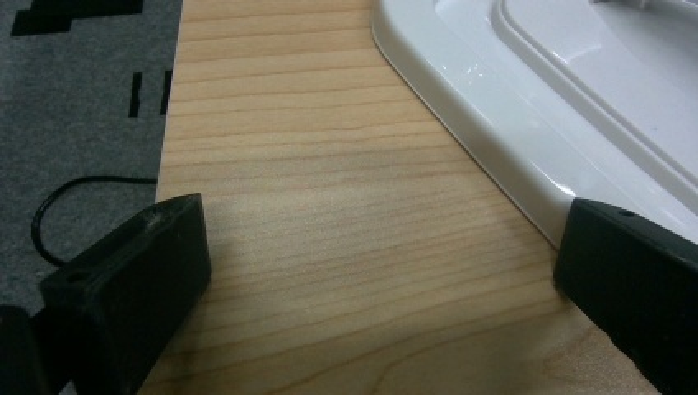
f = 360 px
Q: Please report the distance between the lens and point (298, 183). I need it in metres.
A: ~0.110 metres
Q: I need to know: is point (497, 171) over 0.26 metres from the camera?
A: No
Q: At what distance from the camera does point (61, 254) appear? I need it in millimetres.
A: ~679 millimetres
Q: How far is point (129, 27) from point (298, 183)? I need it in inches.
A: ~43.3 inches
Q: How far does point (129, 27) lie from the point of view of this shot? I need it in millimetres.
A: ~939 millimetres
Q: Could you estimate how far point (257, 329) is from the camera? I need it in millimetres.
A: ~93 millimetres
